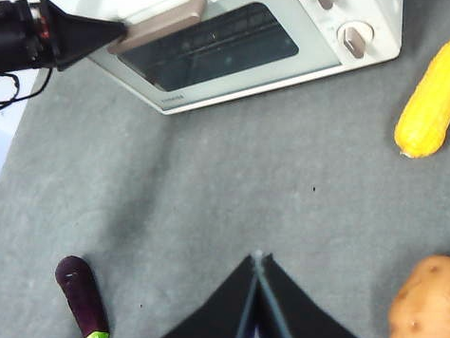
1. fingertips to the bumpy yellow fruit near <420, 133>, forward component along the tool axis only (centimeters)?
27.6 cm
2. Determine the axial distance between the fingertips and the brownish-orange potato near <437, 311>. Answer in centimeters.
15.0 cm
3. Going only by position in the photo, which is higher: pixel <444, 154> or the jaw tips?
pixel <444, 154>
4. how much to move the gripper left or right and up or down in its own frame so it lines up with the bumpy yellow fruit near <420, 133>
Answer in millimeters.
right 149 mm / down 31 mm
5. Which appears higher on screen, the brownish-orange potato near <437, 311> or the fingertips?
the fingertips
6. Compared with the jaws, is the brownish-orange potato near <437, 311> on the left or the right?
right
